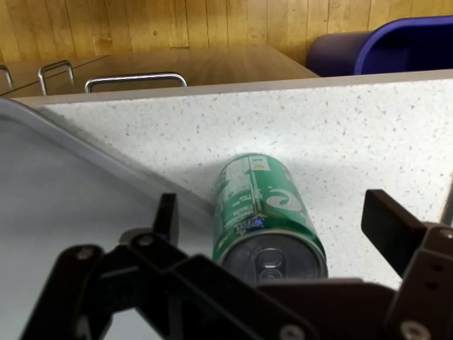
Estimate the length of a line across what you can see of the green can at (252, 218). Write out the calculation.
Real size ≈ 4.8 cm
Edge pixels: (216, 222), (307, 213)
Size in the image = √((307 - 216)² + (222 - 213)²) = 91 px
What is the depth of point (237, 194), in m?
0.196
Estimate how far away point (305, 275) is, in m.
0.165
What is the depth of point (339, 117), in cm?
23.9
